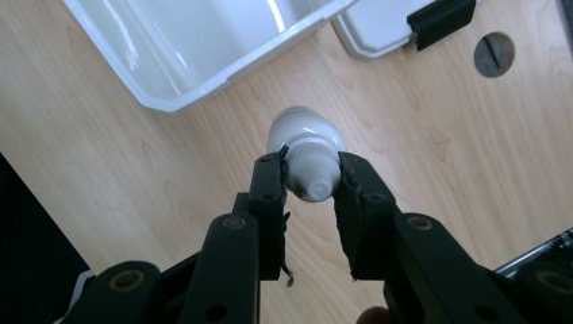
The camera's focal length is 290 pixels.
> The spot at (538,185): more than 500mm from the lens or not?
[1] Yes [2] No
[2] No
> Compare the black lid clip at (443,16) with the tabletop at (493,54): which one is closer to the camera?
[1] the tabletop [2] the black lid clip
[2] the black lid clip
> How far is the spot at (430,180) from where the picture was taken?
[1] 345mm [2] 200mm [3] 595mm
[1] 345mm
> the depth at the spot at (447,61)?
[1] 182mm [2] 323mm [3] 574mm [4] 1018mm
[2] 323mm
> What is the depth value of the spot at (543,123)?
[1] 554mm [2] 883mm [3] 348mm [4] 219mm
[3] 348mm
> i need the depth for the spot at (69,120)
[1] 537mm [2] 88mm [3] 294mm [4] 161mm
[3] 294mm
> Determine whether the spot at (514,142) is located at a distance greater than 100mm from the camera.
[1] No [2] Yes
[2] Yes
